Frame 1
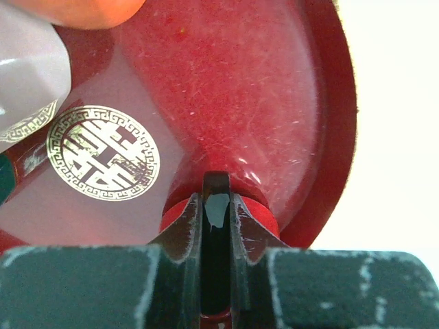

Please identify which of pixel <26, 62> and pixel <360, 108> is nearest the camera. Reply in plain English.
For pixel <26, 62> versus pixel <360, 108>, closer to the camera is pixel <26, 62>.
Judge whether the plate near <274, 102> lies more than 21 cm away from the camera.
Nope
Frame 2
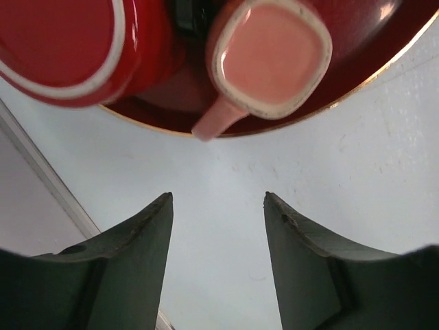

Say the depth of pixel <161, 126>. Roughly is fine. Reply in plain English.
Pixel <161, 126> appears at a camera distance of 19 cm.
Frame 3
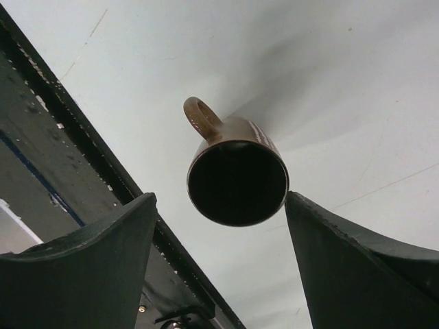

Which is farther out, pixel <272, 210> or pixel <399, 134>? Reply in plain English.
Between pixel <272, 210> and pixel <399, 134>, the object deeper in the scene is pixel <399, 134>.
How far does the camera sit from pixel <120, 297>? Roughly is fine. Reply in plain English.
The distance between the lens and pixel <120, 297> is 10 cm.
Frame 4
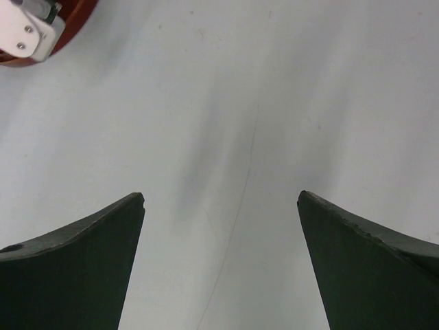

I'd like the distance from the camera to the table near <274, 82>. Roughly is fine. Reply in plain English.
In camera coordinates, the table near <274, 82> has a depth of 30 cm.
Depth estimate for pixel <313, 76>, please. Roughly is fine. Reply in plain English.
The distance from the camera to pixel <313, 76> is 29 cm.
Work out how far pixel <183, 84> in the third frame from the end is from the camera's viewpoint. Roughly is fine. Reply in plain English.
The image puts pixel <183, 84> in the third frame from the end at a depth of 19 cm.
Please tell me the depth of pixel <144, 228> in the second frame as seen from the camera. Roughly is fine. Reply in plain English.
The depth of pixel <144, 228> in the second frame is 10 cm.
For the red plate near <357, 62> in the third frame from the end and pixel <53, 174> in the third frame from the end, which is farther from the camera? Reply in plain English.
As for the red plate near <357, 62> in the third frame from the end and pixel <53, 174> in the third frame from the end, the farther away is pixel <53, 174> in the third frame from the end.
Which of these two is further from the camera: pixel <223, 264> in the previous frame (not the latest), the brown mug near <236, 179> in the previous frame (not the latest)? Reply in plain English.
As for pixel <223, 264> in the previous frame (not the latest) and the brown mug near <236, 179> in the previous frame (not the latest), the farther away is pixel <223, 264> in the previous frame (not the latest).
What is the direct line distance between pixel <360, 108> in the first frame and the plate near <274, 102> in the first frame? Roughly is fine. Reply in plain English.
Pixel <360, 108> in the first frame and the plate near <274, 102> in the first frame sit about 5 cm from each other.
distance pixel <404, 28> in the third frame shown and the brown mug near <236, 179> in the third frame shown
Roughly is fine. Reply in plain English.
The actual distance between pixel <404, 28> in the third frame shown and the brown mug near <236, 179> in the third frame shown is close to 18 cm.
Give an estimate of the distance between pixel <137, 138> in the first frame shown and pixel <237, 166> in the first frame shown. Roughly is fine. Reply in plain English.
The 3D distance between pixel <137, 138> in the first frame shown and pixel <237, 166> in the first frame shown comes to 7 cm.
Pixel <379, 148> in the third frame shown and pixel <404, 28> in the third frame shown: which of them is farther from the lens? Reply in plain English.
Between pixel <379, 148> in the third frame shown and pixel <404, 28> in the third frame shown, the greater distance from the camera belongs to pixel <379, 148> in the third frame shown.
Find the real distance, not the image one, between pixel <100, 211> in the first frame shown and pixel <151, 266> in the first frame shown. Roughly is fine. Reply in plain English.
Between pixel <100, 211> in the first frame shown and pixel <151, 266> in the first frame shown, the distance is 18 cm.
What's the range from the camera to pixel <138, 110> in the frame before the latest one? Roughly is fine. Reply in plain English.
The depth of pixel <138, 110> in the frame before the latest one is 25 cm.
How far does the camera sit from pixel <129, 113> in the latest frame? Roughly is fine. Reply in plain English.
The camera sees pixel <129, 113> in the latest frame at a depth of 36 cm.
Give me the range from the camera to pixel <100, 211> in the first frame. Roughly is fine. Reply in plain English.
Seen from the camera, pixel <100, 211> in the first frame lies at a depth of 20 cm.
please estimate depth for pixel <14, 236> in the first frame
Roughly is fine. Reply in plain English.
Along the camera's viewing axis, pixel <14, 236> in the first frame is 21 cm out.
